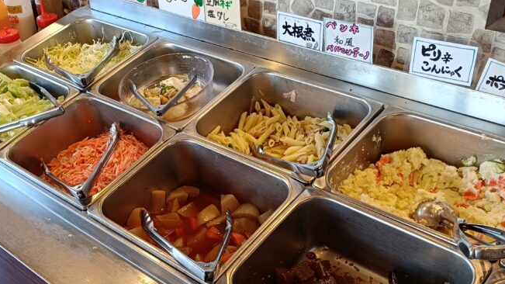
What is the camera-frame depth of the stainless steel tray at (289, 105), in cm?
121.6
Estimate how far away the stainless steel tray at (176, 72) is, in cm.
143.4
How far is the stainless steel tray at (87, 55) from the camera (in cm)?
162.6
